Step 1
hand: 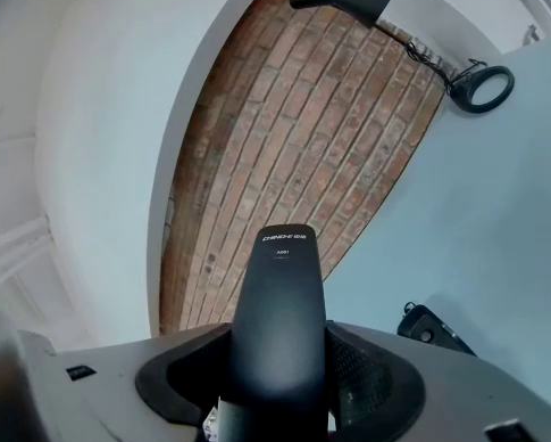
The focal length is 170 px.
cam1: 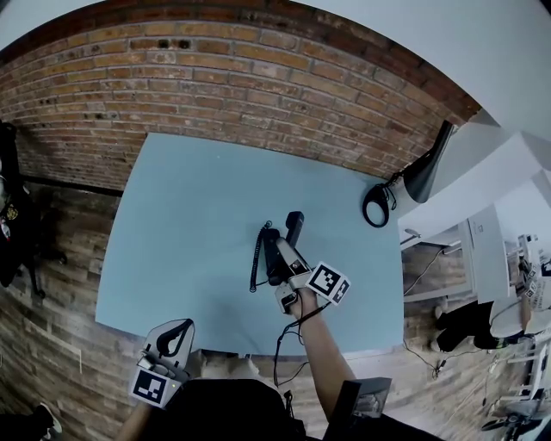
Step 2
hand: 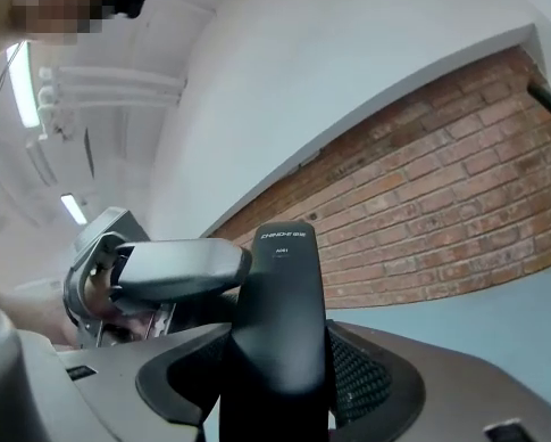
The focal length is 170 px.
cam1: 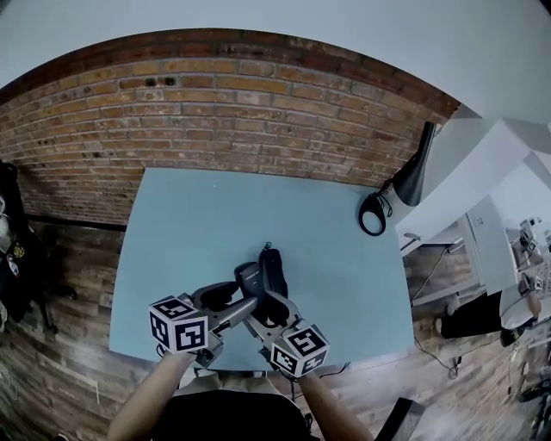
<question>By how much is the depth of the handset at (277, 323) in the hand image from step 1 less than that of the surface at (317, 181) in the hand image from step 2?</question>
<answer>64.0 centimeters</answer>
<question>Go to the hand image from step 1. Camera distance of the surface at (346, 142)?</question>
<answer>roughly 46.6 centimeters</answer>
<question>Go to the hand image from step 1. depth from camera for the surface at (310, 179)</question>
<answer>roughly 52.1 centimeters</answer>
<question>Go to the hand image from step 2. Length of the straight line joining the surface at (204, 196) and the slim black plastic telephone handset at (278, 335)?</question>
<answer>roughly 120.1 centimeters</answer>
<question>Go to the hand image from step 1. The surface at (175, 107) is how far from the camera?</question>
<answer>roughly 40.6 centimeters</answer>
